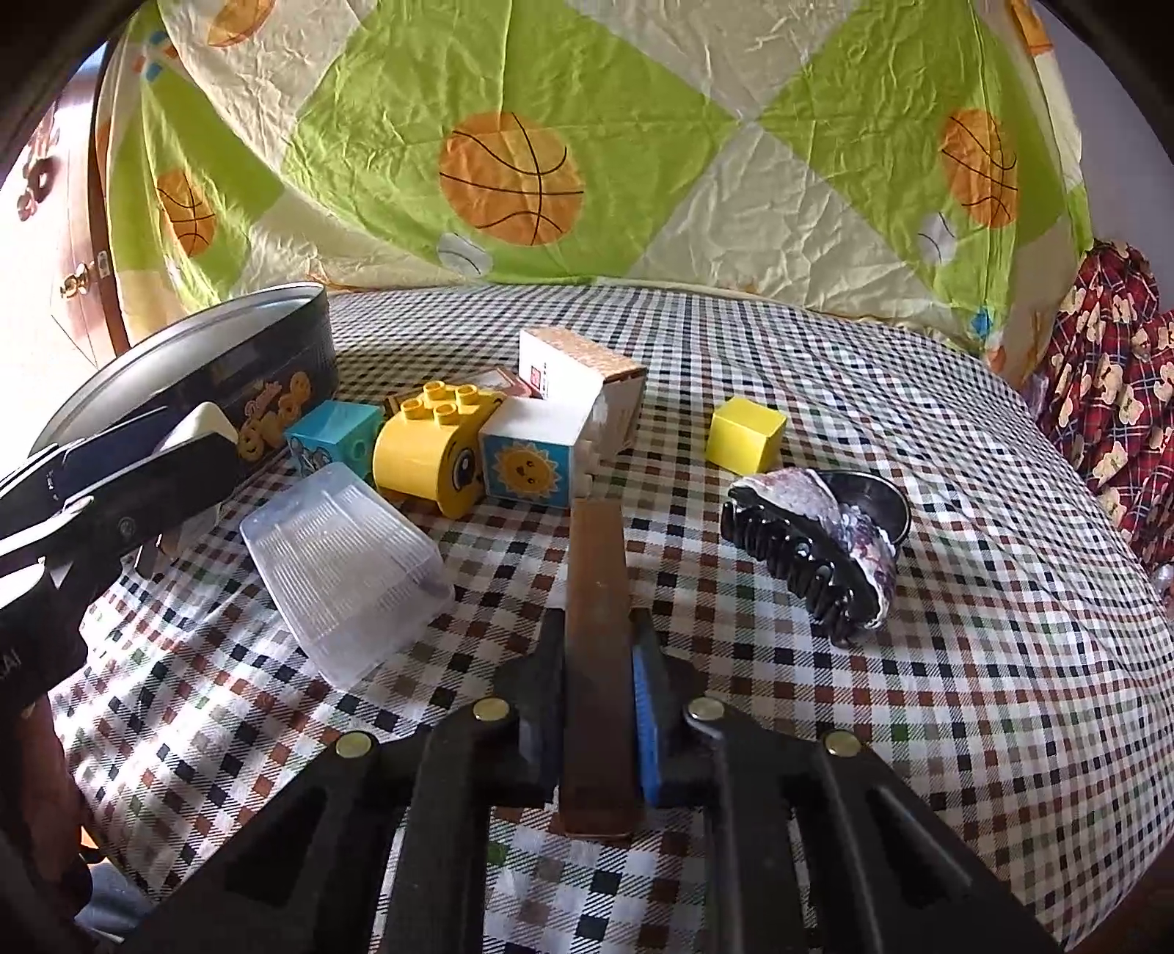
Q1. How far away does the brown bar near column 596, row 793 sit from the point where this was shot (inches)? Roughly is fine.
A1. About 3 inches.

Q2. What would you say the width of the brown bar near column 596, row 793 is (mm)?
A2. 15 millimetres or so.

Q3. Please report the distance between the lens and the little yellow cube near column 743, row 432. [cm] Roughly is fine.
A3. I'd estimate 19 centimetres.

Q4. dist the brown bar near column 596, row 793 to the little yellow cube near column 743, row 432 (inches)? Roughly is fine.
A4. Estimated: 6 inches.

